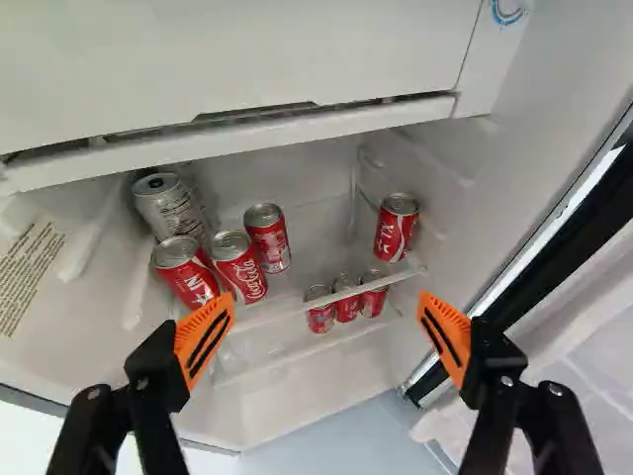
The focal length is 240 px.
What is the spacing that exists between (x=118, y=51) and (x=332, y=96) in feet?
0.41

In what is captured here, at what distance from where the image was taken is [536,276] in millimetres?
236

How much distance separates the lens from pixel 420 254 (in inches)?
15.39

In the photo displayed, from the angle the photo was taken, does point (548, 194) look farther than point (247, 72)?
Yes

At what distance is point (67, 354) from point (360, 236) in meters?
0.53

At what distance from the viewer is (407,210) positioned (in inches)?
13.36

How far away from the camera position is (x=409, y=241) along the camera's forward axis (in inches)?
16.13

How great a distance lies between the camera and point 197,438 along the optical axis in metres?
0.34

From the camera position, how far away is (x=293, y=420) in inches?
21.56

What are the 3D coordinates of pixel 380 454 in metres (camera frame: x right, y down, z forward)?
(0.118, 0.452, 0.507)

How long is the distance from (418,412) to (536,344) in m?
0.48

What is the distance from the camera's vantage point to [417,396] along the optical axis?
21.54 inches

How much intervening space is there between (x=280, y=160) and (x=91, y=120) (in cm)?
34.9

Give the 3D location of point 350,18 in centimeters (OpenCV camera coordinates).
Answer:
(1.5, -14.0, 14.0)

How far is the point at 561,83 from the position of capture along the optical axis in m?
0.17

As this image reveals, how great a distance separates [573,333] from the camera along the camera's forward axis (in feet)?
0.55

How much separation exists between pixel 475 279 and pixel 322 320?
0.874 feet

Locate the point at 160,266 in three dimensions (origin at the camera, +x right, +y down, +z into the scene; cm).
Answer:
(-19.3, 2.2, 27.3)

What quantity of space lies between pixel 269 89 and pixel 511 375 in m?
0.21

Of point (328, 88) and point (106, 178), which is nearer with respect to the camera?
point (328, 88)

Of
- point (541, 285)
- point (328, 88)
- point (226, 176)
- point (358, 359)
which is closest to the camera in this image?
point (328, 88)

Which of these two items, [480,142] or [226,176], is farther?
[226,176]

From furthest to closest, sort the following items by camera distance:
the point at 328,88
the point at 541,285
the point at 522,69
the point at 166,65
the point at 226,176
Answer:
the point at 226,176, the point at 541,285, the point at 522,69, the point at 328,88, the point at 166,65
